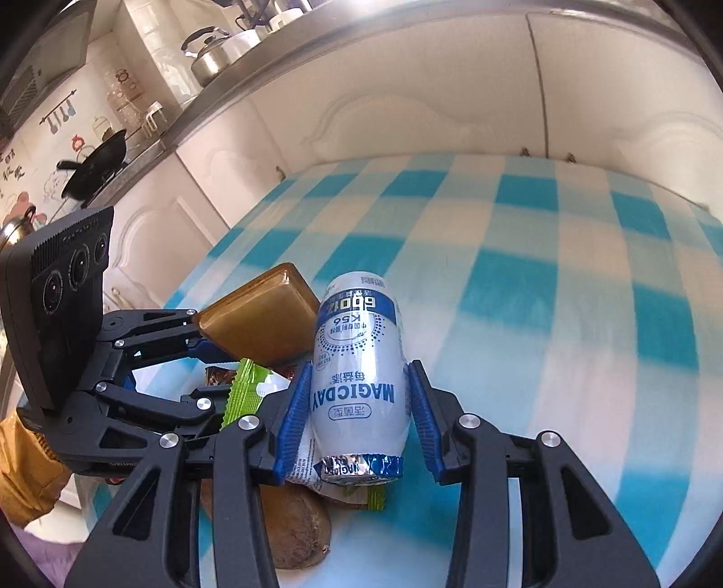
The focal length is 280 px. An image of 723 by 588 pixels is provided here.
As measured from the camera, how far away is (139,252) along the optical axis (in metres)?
0.564

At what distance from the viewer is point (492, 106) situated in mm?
209

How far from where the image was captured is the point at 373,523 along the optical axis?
9.2cm

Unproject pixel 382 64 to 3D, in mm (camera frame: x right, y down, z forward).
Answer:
(20, -256, 222)

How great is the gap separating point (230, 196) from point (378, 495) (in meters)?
0.717

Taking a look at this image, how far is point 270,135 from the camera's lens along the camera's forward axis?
390mm

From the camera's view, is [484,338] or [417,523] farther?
[484,338]

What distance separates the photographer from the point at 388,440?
0.284 ft

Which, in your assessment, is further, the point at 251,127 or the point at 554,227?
the point at 251,127

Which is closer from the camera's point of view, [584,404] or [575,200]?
[584,404]

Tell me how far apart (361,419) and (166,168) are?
82.5 cm

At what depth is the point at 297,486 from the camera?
0.097 metres

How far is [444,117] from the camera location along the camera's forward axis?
248 millimetres

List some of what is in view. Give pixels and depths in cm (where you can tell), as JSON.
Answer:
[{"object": "brown round fruit", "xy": [294, 529], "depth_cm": 8.5}, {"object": "kettle", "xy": [213, 54]}, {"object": "pan", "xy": [97, 165]}]

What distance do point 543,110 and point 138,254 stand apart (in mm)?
874

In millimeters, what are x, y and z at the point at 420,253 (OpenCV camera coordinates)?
(39, -32, 188)

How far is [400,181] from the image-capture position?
0.266 meters

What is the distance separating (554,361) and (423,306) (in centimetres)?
8.0
